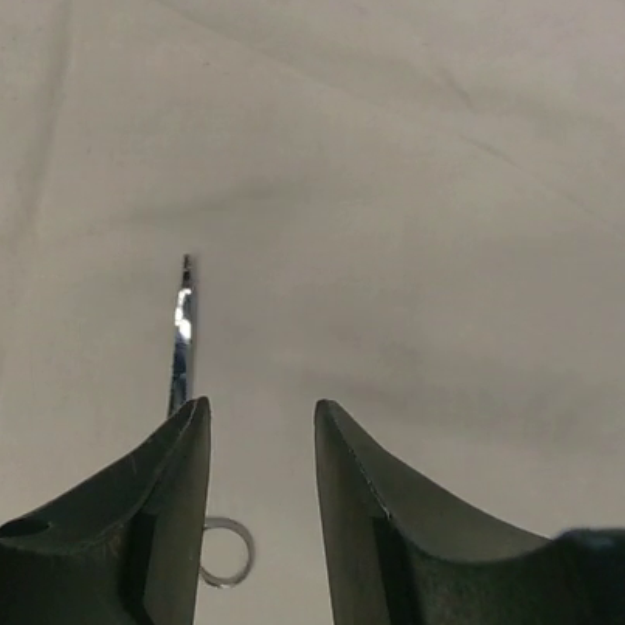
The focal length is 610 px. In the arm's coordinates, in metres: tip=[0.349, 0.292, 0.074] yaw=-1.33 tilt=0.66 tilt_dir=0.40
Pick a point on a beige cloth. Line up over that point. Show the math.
Beige cloth: pixel (456, 183)
Spot straight below the gripper: (283, 357)
Error right in the picture ≈ 0.051 m
Error up in the picture ≈ 0.056 m
Picture right, in the arm's axes = (cos(yaw), sin(yaw)) = (cos(-1.33), sin(-1.33)) = (0.238, -0.971)
Picture up, in the arm's axes = (-sin(yaw), cos(yaw)) = (0.971, 0.238)
Move = error right × picture right + error up × picture up = 0.051 × (0.238, -0.971) + 0.056 × (0.971, 0.238) = (0.067, -0.036) m
Target = tip + move = (0.349, 0.292) + (0.067, -0.036) = (0.416, 0.256) m
Length of the move = √(0.067² + (-0.036)²) = 0.076 m
Already lined up (within 0.02 m)? 0.076 ≥ 0.02, so no
